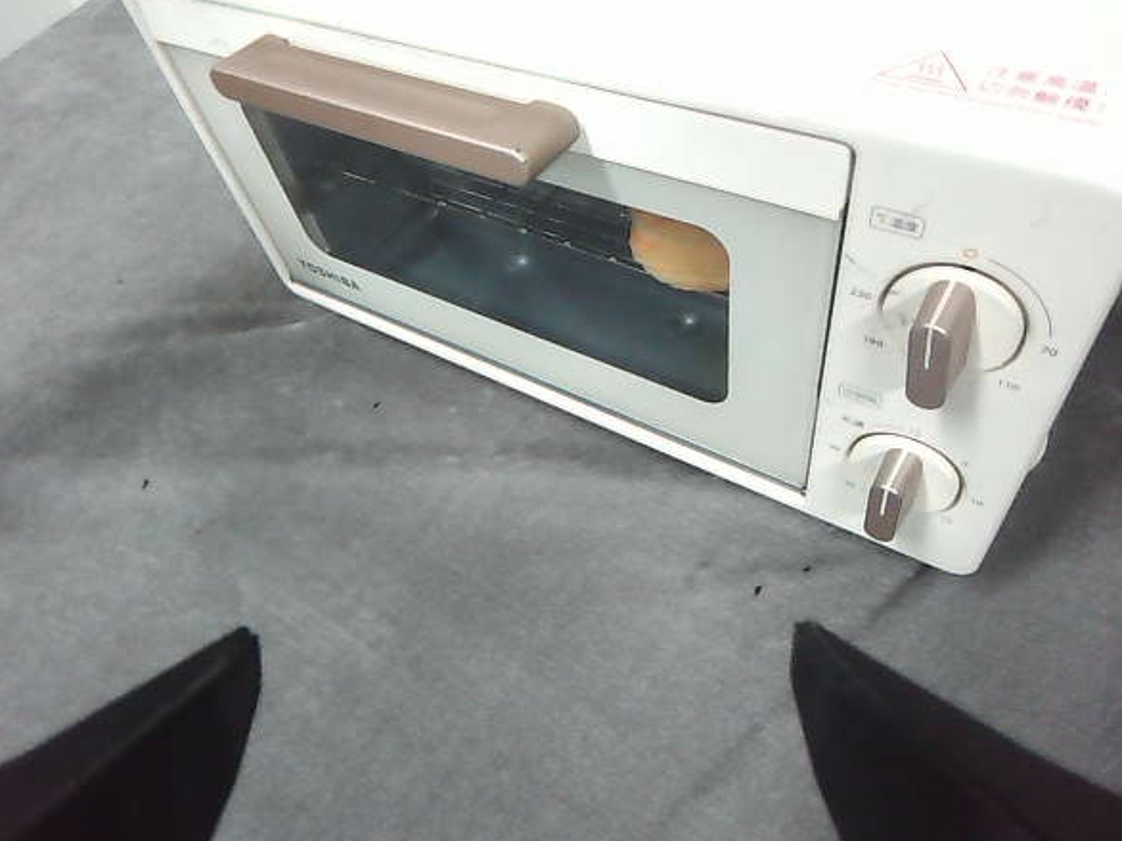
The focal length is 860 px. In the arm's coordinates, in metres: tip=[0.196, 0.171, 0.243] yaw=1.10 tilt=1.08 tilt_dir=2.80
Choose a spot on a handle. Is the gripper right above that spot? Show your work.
Handle: pixel (491, 136)
Going straight down, the gripper lands: below the image
Gap right in the image ~ -0.016 m
Gap up in the image ~ 0.172 m
Image right, in the arm's axes = (cos(yaw), sin(yaw)) = (cos(1.10), sin(1.10)) = (0.454, 0.891)
Image up, in the arm's axes = (-sin(yaw), cos(yaw)) = (-0.891, 0.454)
Move = gap right * image right + gap up * image up = -0.016 * (0.454, 0.891) + 0.172 * (-0.891, 0.454) = (-0.161, 0.064) m
New position = tip + move = (0.196, 0.171) + (-0.161, 0.064) = (0.035, 0.235) m
Distance to move = sqrt((-0.161)**2 + 0.064**2) = 0.173 m
Lined up (within 0.02 m)? 0.173 >= 0.02, so no
